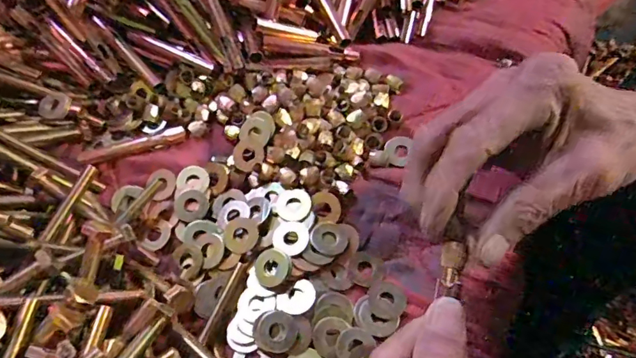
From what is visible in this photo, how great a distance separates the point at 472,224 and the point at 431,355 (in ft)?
0.273

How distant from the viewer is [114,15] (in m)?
0.396

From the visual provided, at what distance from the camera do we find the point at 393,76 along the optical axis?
0.395 metres

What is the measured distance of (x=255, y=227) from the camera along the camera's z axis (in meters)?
0.325

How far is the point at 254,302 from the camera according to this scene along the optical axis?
30.8cm

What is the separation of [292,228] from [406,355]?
0.130 m

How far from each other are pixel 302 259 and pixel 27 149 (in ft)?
0.711

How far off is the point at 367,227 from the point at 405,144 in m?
0.075

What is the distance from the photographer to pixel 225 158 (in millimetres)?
367

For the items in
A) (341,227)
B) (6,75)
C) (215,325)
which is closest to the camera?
(215,325)

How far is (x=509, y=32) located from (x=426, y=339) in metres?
0.304

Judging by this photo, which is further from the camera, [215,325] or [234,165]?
[234,165]

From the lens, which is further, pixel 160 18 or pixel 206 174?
pixel 160 18

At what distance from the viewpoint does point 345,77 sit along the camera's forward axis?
39.7 centimetres

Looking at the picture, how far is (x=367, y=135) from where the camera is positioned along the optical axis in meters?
0.370

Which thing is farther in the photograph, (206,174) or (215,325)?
(206,174)

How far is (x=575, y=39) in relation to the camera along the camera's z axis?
443 mm

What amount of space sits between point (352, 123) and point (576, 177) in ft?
0.568

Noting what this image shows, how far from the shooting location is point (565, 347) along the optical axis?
27.38 inches

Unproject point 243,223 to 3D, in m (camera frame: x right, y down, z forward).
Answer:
(-0.051, 0.031, 0.328)

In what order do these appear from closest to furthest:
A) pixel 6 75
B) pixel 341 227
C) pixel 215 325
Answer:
pixel 215 325, pixel 341 227, pixel 6 75

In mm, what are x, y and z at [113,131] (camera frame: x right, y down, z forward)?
(-166, -39, 383)

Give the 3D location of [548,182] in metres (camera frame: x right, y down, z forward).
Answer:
(0.108, 0.002, 0.233)
